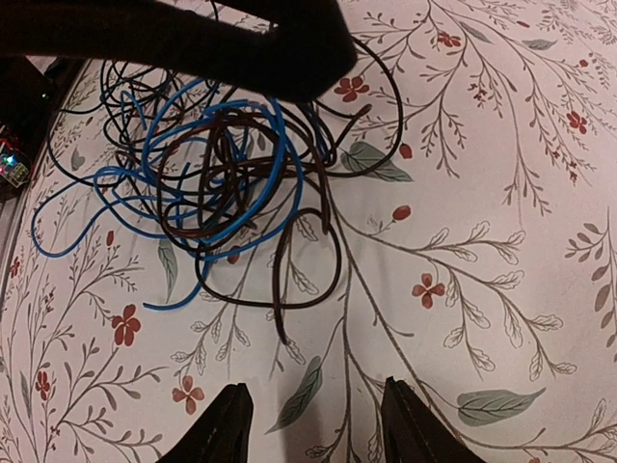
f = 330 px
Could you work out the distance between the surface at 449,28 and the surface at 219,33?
~18.9 centimeters.

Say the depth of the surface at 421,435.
~6.2 centimeters.

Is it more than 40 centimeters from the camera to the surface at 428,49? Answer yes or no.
No.

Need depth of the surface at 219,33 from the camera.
~4.7 centimeters.

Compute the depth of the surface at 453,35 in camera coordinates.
~16.7 centimeters.

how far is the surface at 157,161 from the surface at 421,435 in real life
~17.6 centimeters.

